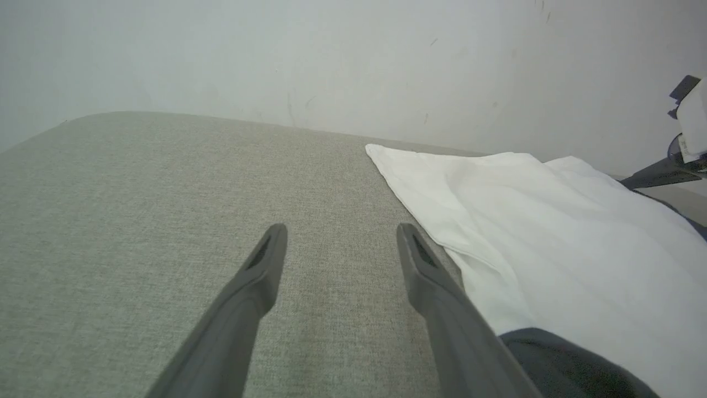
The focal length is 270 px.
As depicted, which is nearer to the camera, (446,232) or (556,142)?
(446,232)

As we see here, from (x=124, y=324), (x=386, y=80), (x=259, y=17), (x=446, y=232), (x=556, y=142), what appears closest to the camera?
(x=124, y=324)

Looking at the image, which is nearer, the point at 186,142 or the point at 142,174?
the point at 142,174

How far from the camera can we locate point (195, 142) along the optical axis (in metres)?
0.292

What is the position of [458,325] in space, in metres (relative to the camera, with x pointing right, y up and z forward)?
(0.025, -0.031, 0.063)

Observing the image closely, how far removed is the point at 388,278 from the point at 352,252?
0.029 meters

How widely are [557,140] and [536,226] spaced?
0.464 meters

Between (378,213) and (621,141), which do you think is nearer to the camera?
(378,213)

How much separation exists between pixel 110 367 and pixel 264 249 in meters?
0.101

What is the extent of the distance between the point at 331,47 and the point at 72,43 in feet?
1.448

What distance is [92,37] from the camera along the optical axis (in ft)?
1.406

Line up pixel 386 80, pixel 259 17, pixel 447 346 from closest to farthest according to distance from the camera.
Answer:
pixel 447 346, pixel 259 17, pixel 386 80

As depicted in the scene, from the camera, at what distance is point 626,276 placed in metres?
0.193

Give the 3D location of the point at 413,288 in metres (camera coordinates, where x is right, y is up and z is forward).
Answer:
(0.018, -0.029, 0.081)

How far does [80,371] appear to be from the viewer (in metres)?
0.113

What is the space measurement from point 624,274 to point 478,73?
401 mm

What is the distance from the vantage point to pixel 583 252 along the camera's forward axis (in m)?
0.209

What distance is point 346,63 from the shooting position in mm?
470

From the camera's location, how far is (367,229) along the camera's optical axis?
7.89 inches

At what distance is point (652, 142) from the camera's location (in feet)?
1.894

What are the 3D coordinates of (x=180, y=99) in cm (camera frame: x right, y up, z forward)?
(-31.9, 17.4, 50.0)

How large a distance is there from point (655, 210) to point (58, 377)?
44.7 centimetres

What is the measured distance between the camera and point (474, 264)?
0.177 metres
